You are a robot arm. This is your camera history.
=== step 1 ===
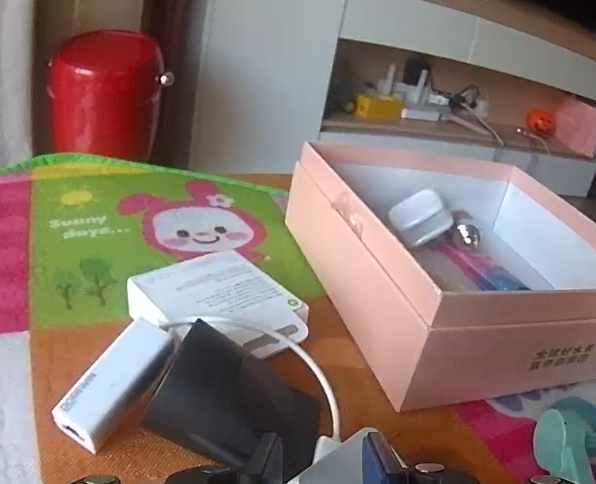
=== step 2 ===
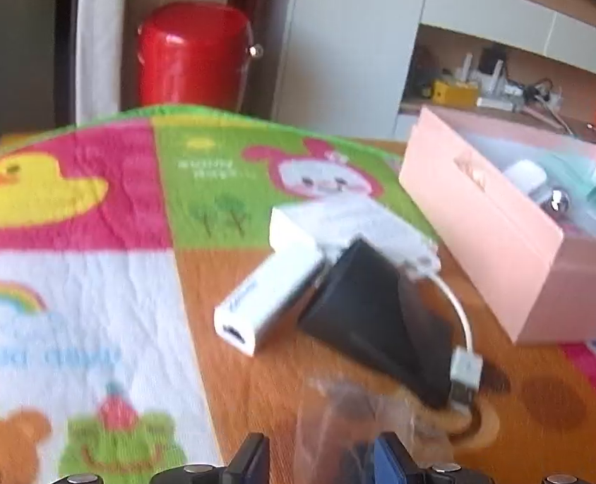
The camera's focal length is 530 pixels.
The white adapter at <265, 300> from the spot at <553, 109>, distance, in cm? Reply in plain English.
roughly 252.2 centimeters

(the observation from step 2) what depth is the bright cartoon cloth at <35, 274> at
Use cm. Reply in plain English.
It's 24.8 centimeters away.

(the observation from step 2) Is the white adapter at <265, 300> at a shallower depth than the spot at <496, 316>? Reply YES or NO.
YES

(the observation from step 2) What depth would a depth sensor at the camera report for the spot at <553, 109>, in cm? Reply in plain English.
About 230.9 centimeters from the camera.

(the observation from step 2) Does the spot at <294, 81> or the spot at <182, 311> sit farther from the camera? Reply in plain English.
That would be the spot at <294, 81>.

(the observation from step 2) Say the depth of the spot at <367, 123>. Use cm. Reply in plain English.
Its depth is about 182.3 centimeters.

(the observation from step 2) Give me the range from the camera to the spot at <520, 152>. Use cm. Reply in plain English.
Estimated at 42.6 centimeters.

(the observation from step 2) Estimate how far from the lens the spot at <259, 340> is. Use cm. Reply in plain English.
Approximately 22.3 centimeters.

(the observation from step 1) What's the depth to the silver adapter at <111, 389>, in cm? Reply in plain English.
Roughly 19.6 centimeters from the viewpoint.

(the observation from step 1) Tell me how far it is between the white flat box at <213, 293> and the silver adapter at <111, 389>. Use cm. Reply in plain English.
8.1 centimeters

